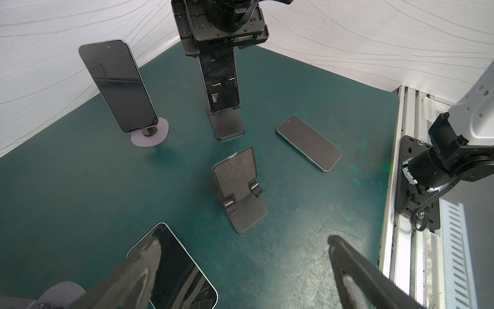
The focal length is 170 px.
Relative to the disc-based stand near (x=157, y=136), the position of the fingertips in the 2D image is lower.
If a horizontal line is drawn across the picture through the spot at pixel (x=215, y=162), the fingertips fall below it.
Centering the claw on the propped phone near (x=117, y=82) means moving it 22 cm left and 5 cm up.
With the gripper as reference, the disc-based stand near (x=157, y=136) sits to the left.
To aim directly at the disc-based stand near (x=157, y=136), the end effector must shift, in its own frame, down.
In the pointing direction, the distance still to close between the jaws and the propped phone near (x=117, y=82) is 26 cm.
